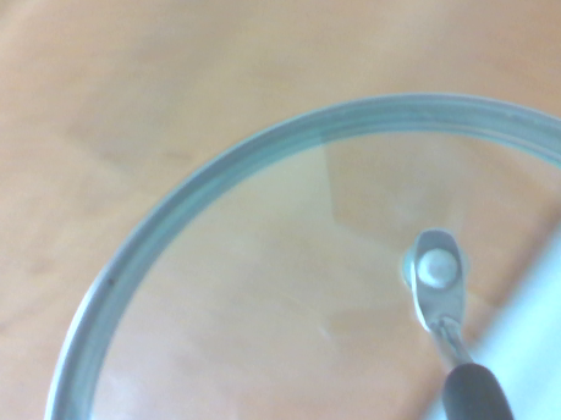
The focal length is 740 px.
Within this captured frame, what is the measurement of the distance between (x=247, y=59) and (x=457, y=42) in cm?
8.2

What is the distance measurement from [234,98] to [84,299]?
0.10 metres

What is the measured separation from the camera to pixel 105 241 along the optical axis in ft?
0.96

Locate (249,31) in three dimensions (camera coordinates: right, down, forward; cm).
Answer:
(-1.2, -7.1, 28.9)

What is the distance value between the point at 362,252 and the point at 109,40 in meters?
0.13

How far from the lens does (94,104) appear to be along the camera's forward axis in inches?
11.55

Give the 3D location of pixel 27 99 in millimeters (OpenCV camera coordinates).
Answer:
(-100, -44, 295)

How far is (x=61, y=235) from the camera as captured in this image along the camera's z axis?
11.62 inches

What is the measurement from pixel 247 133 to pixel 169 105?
0.108 ft

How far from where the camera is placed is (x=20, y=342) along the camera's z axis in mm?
297

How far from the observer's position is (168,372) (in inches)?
11.47

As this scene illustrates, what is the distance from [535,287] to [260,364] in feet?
0.36

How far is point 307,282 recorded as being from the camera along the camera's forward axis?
288 millimetres

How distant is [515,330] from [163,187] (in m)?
0.15

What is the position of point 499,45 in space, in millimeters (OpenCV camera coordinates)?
(85, -64, 284)

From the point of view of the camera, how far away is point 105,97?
11.53 inches

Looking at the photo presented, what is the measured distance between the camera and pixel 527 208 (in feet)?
0.93

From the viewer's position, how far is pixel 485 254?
0.935 ft
